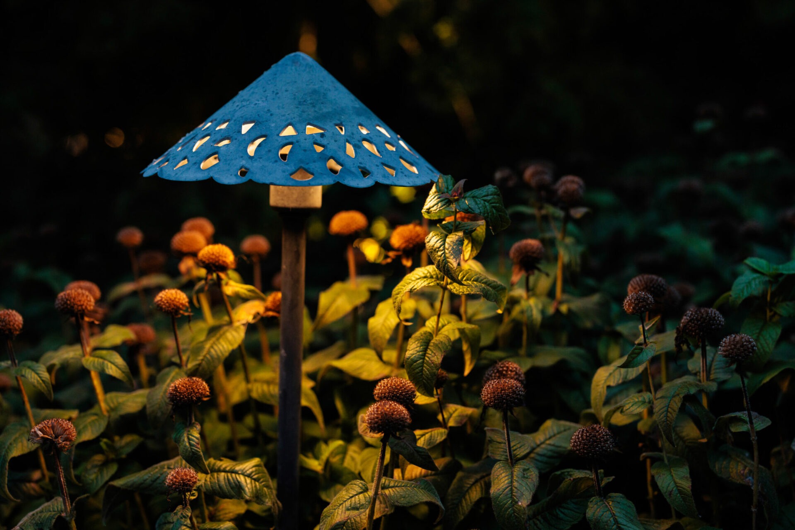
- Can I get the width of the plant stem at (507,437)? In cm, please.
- 0.3 cm
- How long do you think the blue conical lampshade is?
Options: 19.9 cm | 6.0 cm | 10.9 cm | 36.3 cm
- 19.9 cm
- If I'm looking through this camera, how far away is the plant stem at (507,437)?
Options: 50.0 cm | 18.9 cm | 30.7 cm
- 50.0 cm
